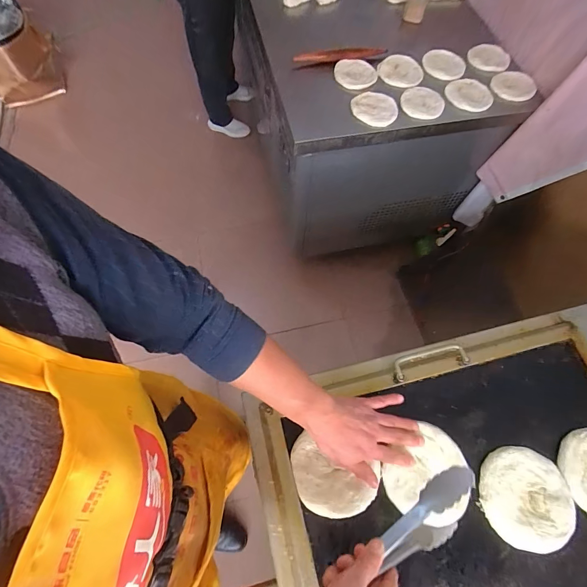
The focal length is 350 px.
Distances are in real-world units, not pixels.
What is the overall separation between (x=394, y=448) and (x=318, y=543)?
176 mm

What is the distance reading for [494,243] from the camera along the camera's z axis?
1384 millimetres

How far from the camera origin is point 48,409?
0.219m

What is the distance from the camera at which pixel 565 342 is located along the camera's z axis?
2.047ft

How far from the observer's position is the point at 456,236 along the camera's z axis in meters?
1.486

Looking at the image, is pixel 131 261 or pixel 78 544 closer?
pixel 78 544

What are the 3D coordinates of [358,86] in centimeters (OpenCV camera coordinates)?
(19.4, -62.0, 104.4)

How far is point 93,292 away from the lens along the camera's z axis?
0.269m

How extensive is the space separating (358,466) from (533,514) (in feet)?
0.876

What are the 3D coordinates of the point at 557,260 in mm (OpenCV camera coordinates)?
(909, -114, 1201)

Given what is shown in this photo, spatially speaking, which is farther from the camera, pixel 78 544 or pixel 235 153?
pixel 235 153

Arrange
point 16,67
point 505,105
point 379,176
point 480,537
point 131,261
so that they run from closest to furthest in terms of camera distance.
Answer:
point 131,261 < point 480,537 < point 505,105 < point 379,176 < point 16,67

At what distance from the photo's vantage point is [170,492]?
1.162ft

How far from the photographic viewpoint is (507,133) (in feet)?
3.473

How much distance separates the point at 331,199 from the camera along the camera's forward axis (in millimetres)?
1450

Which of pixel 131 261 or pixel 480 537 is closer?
pixel 131 261

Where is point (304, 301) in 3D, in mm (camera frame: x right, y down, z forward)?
(56, 43, 1812)

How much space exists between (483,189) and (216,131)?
1579 millimetres

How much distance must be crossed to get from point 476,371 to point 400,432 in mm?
193

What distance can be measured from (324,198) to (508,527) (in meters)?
1.224

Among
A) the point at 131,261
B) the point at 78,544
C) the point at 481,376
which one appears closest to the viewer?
the point at 78,544

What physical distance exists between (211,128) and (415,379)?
2.057 metres

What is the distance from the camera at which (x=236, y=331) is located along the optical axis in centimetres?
42.4
